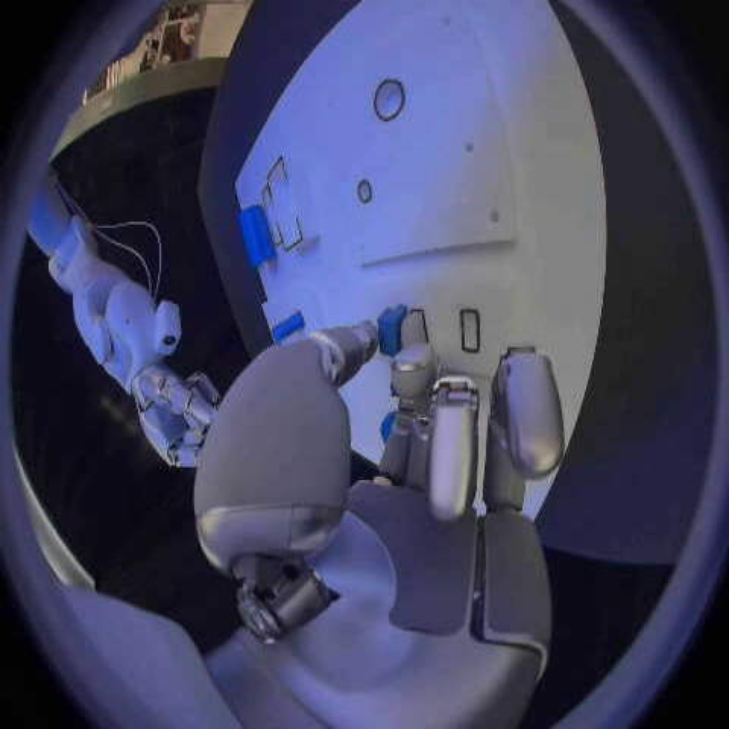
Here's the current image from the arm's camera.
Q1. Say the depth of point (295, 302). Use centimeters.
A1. That's 24.8 centimeters.

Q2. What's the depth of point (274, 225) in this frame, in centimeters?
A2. I'd estimate 20.5 centimeters.

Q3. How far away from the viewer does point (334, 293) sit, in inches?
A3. I'd estimate 7.8 inches.

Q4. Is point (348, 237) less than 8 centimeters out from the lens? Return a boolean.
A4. False

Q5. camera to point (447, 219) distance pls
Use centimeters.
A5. Somewhere near 10.4 centimeters.

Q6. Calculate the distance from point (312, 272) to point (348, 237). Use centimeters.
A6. About 6.6 centimeters, straight-line.

